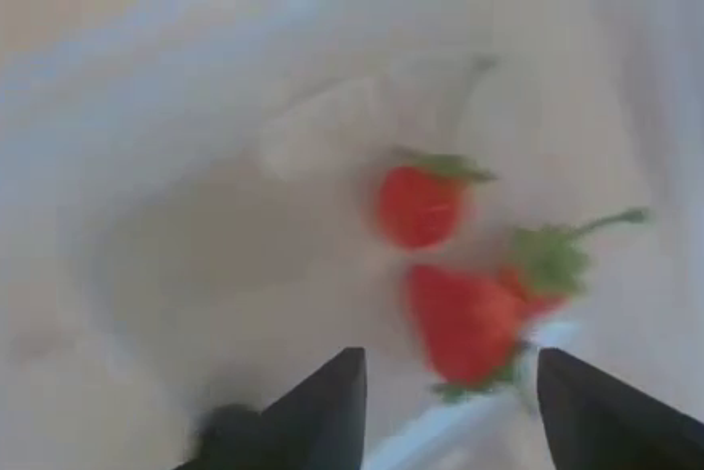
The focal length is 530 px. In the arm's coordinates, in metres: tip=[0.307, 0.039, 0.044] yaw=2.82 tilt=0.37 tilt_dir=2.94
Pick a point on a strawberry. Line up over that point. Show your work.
Strawberry: pixel (420, 199)
Spot straight below the gripper: (386, 299)
Offset right in the image ≈ 0.008 m
Offset up in the image ≈ 0.030 m
Image right, in the arm's axes = (cos(yaw), sin(yaw)) = (cos(2.82), sin(2.82)) = (-0.949, 0.316)
Image up, in the arm's axes = (-sin(yaw), cos(yaw)) = (-0.316, -0.949)
Move = offset right × image right + offset up × image up = 0.008 × (-0.949, 0.316) + 0.030 × (-0.316, -0.949) = (-0.017, -0.026) m
Goal = tip + move = (0.307, 0.039) + (-0.017, -0.026) = (0.290, 0.013) m
Distance to move = √((-0.017)² + (-0.026)²) = 0.031 m
Already lined up (within 0.02 m)? 0.031 ≥ 0.02, so no
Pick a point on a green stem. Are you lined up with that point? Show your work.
Green stem: pixel (634, 215)
Spot straight below the gripper: (386, 299)
Offset right in the image ≈ 0.094 m
Offset up in the image ≈ 0.018 m
Image right, in the arm's axes = (cos(yaw), sin(yaw)) = (cos(2.82), sin(2.82)) = (-0.949, 0.316)
Image up, in the arm's axes = (-sin(yaw), cos(yaw)) = (-0.316, -0.949)
Move = offset right × image right + offset up × image up = 0.094 × (-0.949, 0.316) + 0.018 × (-0.316, -0.949) = (-0.095, 0.013) m
Goal = tip + move = (0.307, 0.039) + (-0.095, 0.013) = (0.212, 0.052) m
Distance to move = √((-0.095)² + 0.013²) = 0.096 m
Lined up (within 0.02 m)? 0.096 ≥ 0.02, so no
